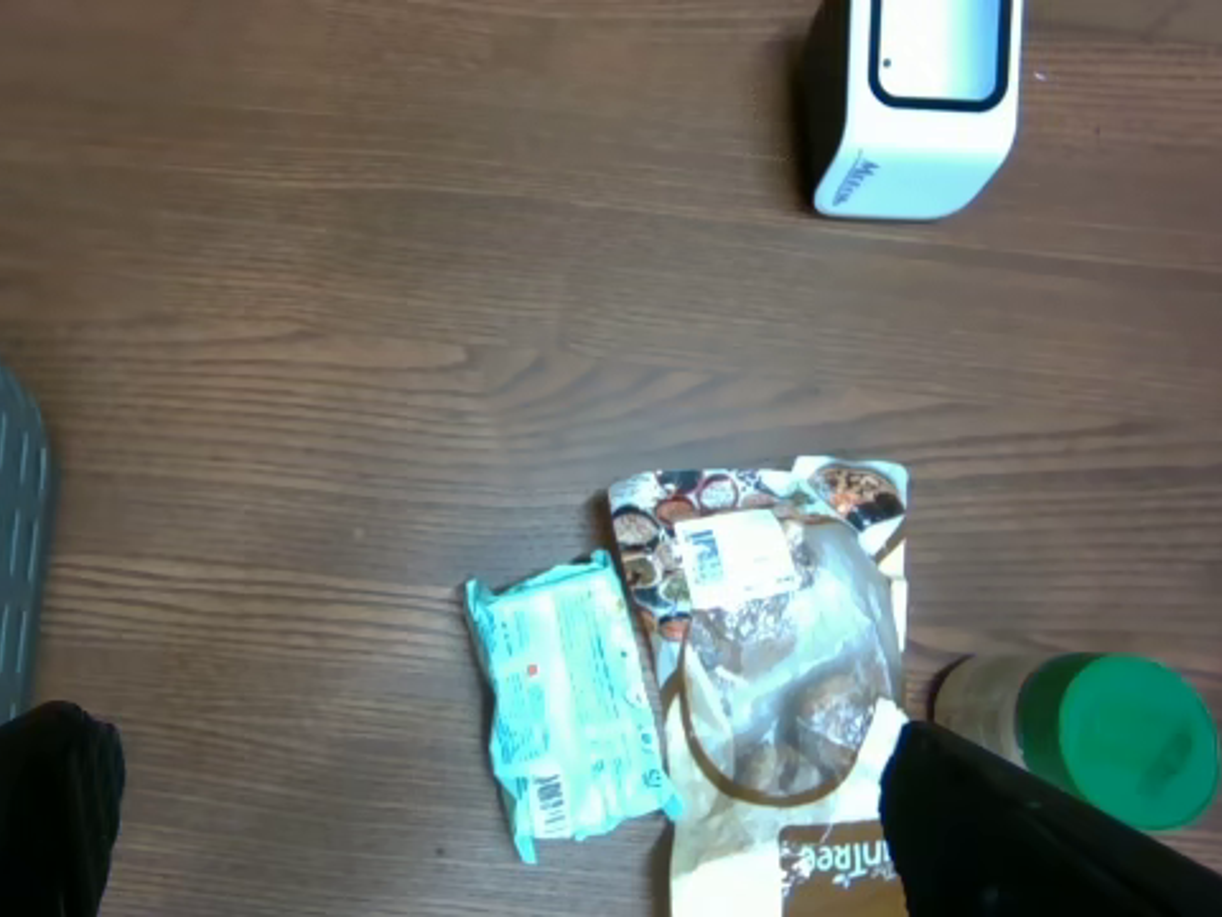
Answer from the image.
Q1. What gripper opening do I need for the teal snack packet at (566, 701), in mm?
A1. I'd estimate 69 millimeters.

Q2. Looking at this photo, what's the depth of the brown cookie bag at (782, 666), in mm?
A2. The camera is 369 millimeters from the brown cookie bag at (782, 666).

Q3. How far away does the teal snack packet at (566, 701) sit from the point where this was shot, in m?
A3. 0.362 meters or so.

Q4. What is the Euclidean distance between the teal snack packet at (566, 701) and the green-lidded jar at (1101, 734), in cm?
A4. 20.8 centimeters or so.

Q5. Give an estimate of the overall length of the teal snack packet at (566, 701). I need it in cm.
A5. It comes to about 11.4 centimeters.

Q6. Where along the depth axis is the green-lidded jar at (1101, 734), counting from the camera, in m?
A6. Around 0.317 meters.

